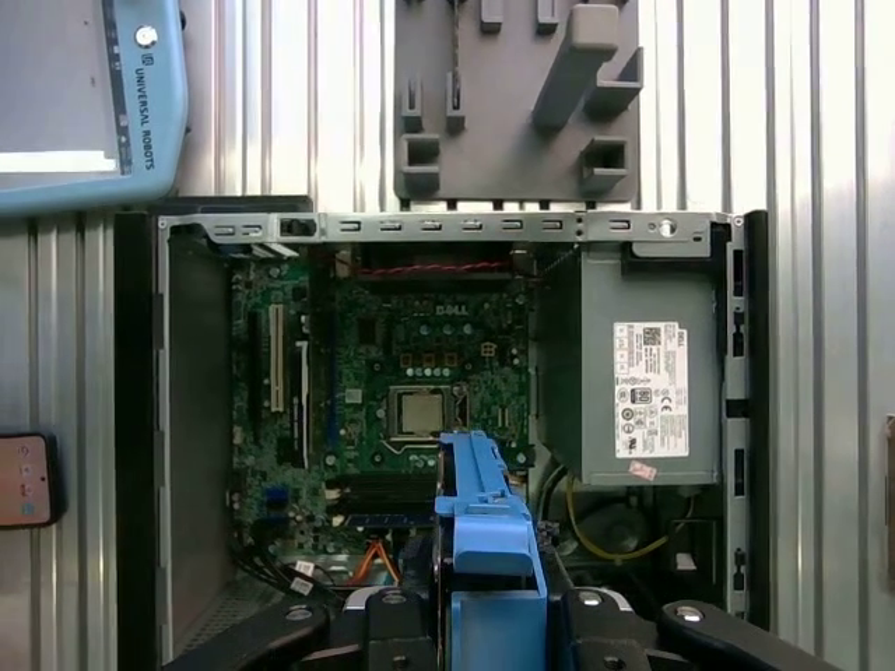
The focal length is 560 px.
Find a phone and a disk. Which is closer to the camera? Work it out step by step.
Phone: pixel (21, 477), depth: about 45.4 cm
Disk: pixel (483, 519), depth: about 13.6 cm
Comparison: 13.6 < 45.4
Answer: disk
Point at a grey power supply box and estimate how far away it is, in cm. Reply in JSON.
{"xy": [636, 364], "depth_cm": 31.8}
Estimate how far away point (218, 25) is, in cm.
47.0
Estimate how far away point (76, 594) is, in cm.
46.8
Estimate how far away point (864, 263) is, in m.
0.478
